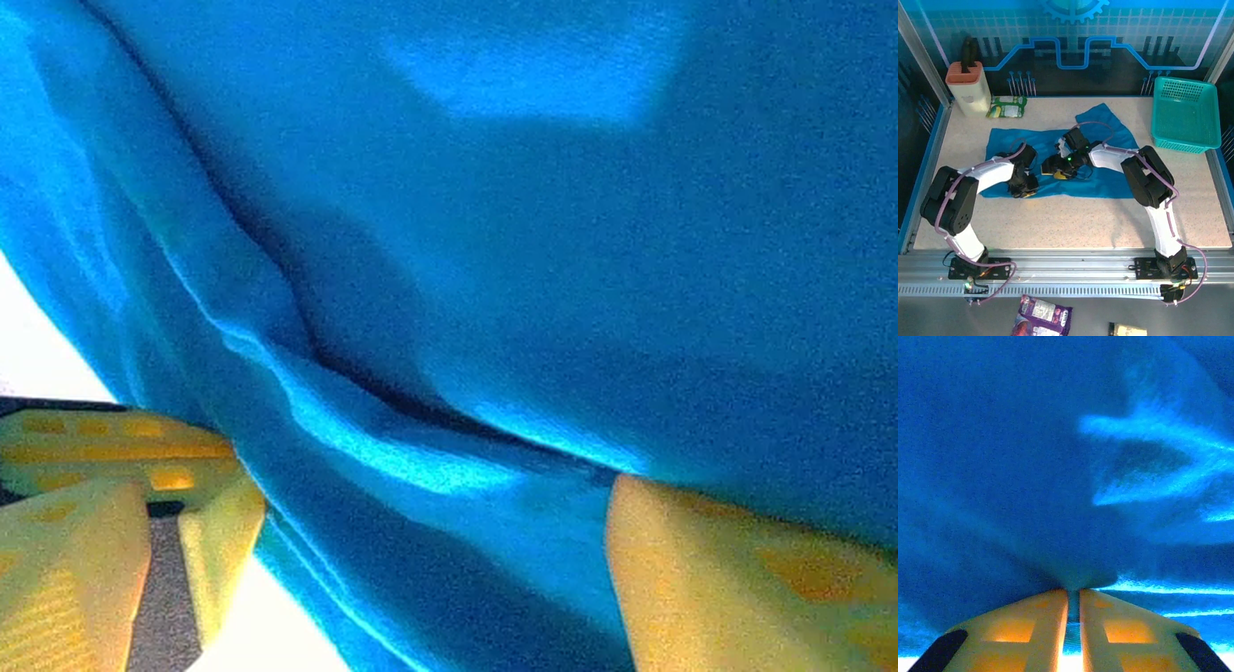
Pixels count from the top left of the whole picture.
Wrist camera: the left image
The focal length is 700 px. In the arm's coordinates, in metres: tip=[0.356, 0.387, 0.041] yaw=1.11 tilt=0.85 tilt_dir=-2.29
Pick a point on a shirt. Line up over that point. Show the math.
Shirt: pixel (507, 84)
Going straight down, the gripper lands at: (483, 450)
Gap right in the picture ≈ 0.001 m
Gap up in the picture ≈ 0.055 m
Picture right, in the arm's axes = (cos(yaw), sin(yaw)) = (cos(1.11), sin(1.11)) = (0.445, 0.896)
Picture up, in the arm's axes = (-sin(yaw), cos(yaw)) = (-0.896, 0.445)
Move = gap right × picture right + gap up × picture up = 0.001 × (0.445, 0.896) + 0.055 × (-0.896, 0.445) = (-0.049, 0.025) m
Target = tip + move = (0.356, 0.387) + (-0.049, 0.025) = (0.307, 0.412) m
Distance to move = √((-0.049)² + 0.025²) = 0.055 m
Lined up to begin with (within 0.02 m)? 0.055 ≥ 0.02, so no
